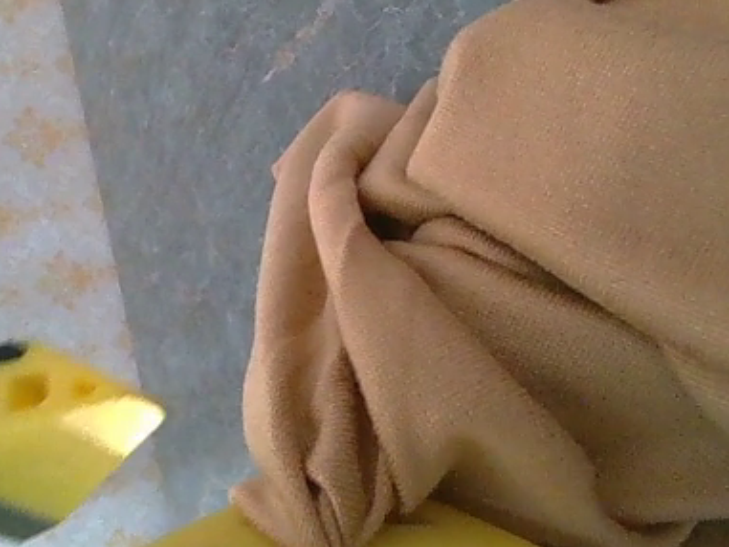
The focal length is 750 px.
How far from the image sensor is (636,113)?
0.287 ft

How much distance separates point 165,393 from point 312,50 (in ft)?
1.290

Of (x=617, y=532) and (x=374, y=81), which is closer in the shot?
(x=617, y=532)

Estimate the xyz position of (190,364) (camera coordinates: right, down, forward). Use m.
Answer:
(-0.131, 0.068, 0.564)

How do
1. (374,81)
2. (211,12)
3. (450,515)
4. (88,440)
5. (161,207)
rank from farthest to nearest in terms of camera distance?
(161,207) → (211,12) → (374,81) → (88,440) → (450,515)

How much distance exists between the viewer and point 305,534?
0.241 feet

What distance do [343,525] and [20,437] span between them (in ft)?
0.425

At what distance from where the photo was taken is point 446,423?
0.079 meters

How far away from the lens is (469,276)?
9.0 cm

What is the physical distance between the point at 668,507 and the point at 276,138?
307mm

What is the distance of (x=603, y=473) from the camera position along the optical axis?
9.5cm

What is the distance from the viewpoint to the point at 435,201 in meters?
0.093

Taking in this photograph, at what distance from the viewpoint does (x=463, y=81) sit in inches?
3.70

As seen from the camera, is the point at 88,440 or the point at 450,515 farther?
the point at 88,440

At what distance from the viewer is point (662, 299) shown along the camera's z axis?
3.40 inches

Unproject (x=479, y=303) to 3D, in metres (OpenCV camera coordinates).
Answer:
(0.014, 0.003, 0.090)

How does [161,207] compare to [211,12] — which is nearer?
[211,12]

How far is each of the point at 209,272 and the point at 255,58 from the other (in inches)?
6.48

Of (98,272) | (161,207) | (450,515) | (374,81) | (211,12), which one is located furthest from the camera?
(98,272)

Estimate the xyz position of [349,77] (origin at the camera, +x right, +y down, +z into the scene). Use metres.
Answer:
(-0.006, -0.082, 0.310)

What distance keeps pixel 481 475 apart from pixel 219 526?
29mm

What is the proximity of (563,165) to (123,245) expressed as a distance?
1.982 feet

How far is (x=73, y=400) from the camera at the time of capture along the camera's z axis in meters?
0.177
